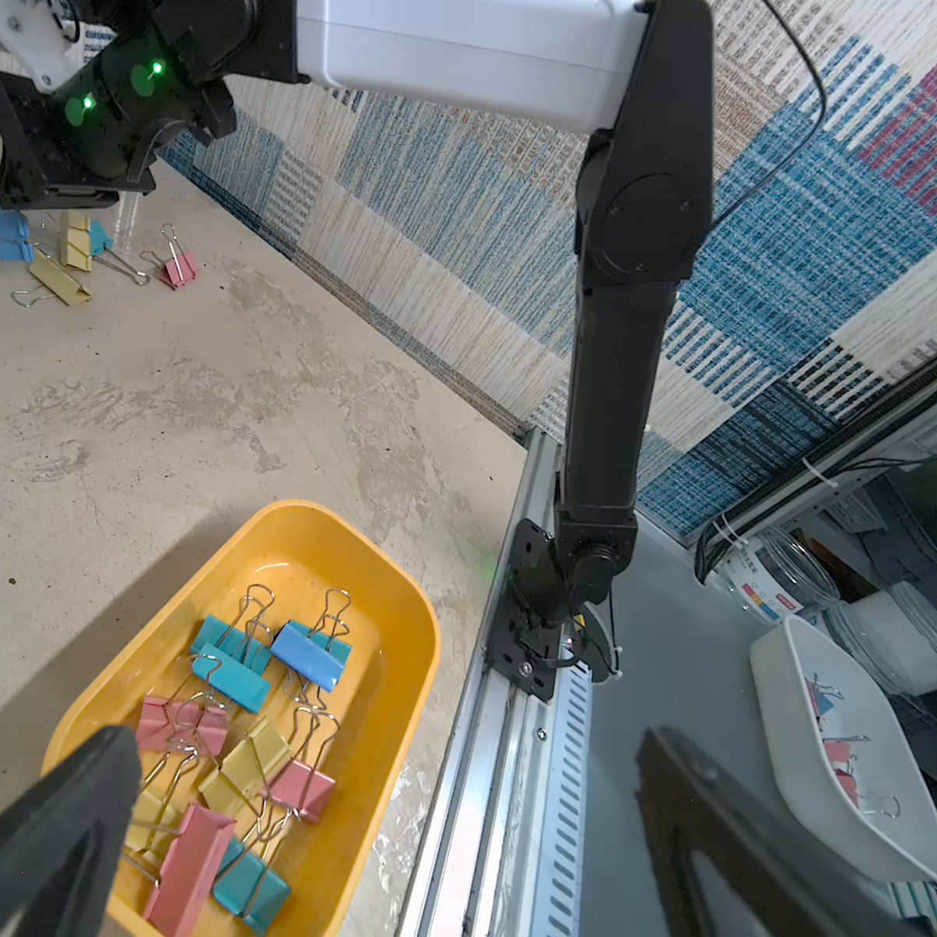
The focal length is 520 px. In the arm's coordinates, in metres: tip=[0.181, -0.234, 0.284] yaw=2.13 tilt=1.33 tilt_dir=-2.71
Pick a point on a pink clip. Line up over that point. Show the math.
Pink clip: pixel (170, 720)
Where the gripper would land: below the image
Offset right in the image ≈ -0.021 m
Offset up in the image ≈ 0.095 m
Image right, in the arm's axes = (cos(yaw), sin(yaw)) = (cos(2.13), sin(2.13)) = (-0.531, 0.848)
Image up, in the arm's axes = (-sin(yaw), cos(yaw)) = (-0.848, -0.531)
Move = offset right * image right + offset up * image up = -0.021 * (-0.531, 0.848) + 0.095 * (-0.848, -0.531) = (-0.069, -0.068) m
New position = tip + move = (0.181, -0.234) + (-0.069, -0.068) = (0.112, -0.302) m
Distance to move = sqrt((-0.069)^2 + (-0.068)^2) = 0.097 m
Lined up to begin with (within 0.02 m)? 0.097 >= 0.02, so no
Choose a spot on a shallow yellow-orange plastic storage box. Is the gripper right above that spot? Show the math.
Shallow yellow-orange plastic storage box: pixel (295, 551)
Where the gripper would land: below the image
Offset right in the image ≈ 0.036 m
Offset up in the image ≈ 0.226 m
Image right, in the arm's axes = (cos(yaw), sin(yaw)) = (cos(2.13), sin(2.13)) = (-0.531, 0.848)
Image up, in the arm's axes = (-sin(yaw), cos(yaw)) = (-0.848, -0.531)
Move = offset right * image right + offset up * image up = 0.036 * (-0.531, 0.848) + 0.226 * (-0.848, -0.531) = (-0.211, -0.089) m
New position = tip + move = (0.181, -0.234) + (-0.211, -0.089) = (-0.030, -0.323) m
Distance to move = sqrt((-0.211)^2 + (-0.089)^2) = 0.229 m
Lined up (within 0.02 m)? 0.229 >= 0.02, so no
